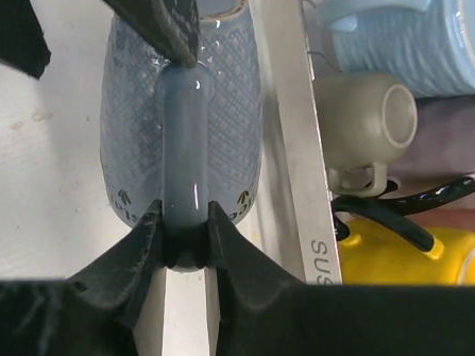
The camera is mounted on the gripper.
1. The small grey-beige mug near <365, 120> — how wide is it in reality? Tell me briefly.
Maybe 6.1 centimeters.
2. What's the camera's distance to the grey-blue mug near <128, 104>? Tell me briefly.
Looks like 13.9 centimeters.
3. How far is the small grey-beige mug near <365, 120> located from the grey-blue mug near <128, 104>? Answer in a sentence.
My estimate is 16.2 centimeters.
